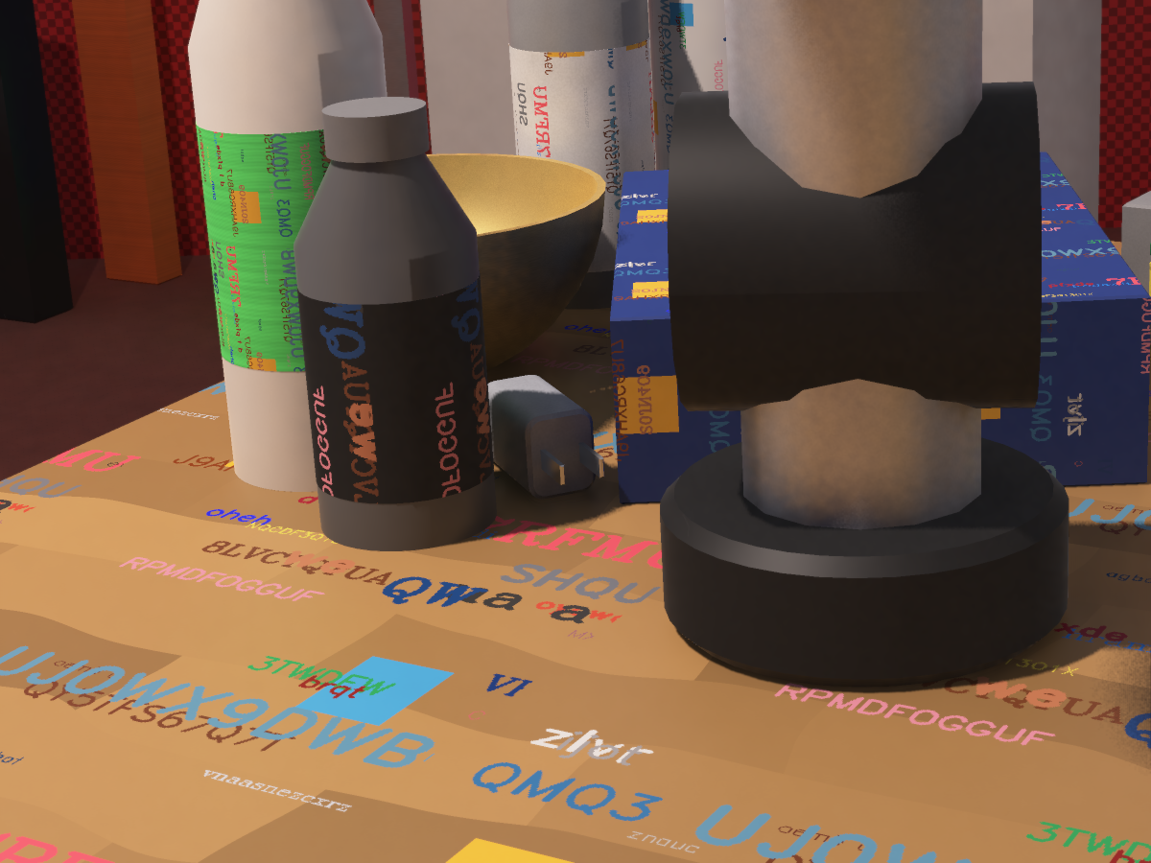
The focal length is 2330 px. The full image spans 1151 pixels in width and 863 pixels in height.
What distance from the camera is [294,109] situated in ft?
2.293

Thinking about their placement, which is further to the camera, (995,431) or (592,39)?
(592,39)

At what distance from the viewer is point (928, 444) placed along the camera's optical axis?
1.909 feet

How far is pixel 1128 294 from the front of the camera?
0.684 metres

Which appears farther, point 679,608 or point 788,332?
point 679,608

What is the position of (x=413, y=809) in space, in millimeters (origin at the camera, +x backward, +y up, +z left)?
(-532, -86, 37)

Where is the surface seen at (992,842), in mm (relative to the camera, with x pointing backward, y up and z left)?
(-503, -89, -90)

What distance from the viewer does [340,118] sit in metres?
0.658

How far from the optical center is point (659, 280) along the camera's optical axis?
72.9 cm

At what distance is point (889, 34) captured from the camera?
0.539m

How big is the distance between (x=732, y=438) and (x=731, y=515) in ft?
0.342

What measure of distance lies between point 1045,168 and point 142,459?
339 mm

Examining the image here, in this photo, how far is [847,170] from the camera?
0.553 m

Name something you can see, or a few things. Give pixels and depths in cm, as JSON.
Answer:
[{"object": "bottle", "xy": [393, 338], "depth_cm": 66.4}]

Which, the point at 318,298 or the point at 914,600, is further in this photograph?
the point at 318,298

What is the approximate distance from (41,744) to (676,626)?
0.539 ft

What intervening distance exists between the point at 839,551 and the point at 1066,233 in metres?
0.226

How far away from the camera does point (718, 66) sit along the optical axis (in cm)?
91.9
